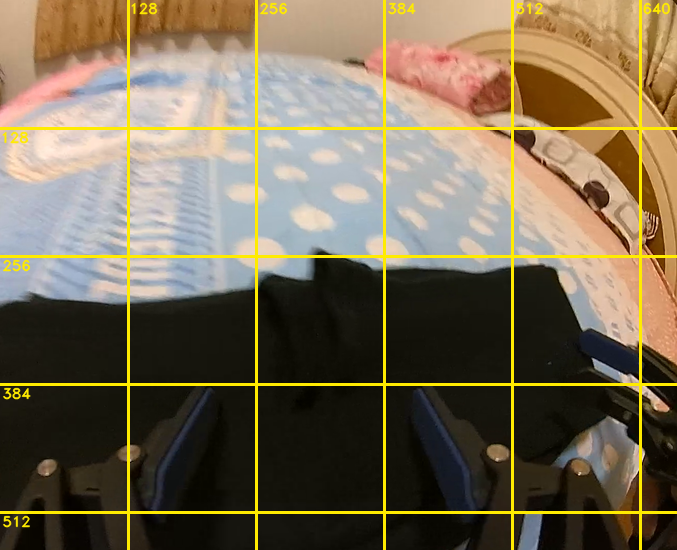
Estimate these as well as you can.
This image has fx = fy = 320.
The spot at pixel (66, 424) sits 3.1 inches from the camera.
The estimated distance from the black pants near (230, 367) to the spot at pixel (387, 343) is 2.9 inches.
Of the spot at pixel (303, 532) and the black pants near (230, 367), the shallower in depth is the spot at pixel (303, 532).
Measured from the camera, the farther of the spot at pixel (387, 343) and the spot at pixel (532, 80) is the spot at pixel (532, 80).
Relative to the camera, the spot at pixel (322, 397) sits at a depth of 4.9 inches.
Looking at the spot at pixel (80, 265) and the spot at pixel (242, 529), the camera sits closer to the spot at pixel (242, 529).
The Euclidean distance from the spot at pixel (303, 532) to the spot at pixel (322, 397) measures 2.3 inches.
